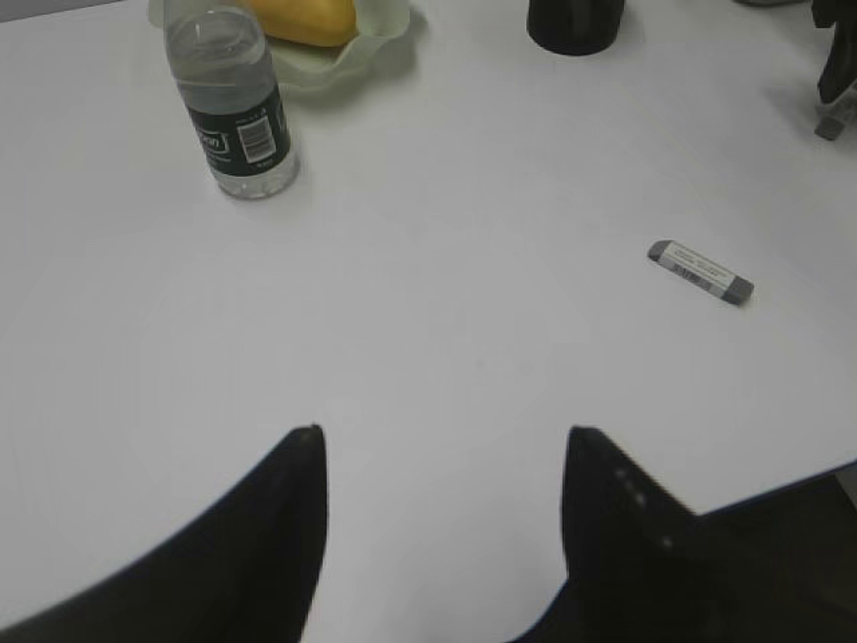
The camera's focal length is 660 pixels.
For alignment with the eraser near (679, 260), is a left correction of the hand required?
No
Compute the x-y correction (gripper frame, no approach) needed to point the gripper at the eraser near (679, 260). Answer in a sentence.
To line the gripper up with the eraser near (679, 260) in its own frame, it should move 15.5 centimeters right and 5.6 centimeters down.
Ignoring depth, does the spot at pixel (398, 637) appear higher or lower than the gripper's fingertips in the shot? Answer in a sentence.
In the shot, the spot at pixel (398, 637) appears lower than the gripper's fingertips.
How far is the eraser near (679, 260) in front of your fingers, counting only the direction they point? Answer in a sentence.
Measured along the approach axis, the fingertips are short of the eraser near (679, 260) by 30.1 centimeters.
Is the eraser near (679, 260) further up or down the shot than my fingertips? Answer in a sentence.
In the shot, the eraser near (679, 260) appears further up.
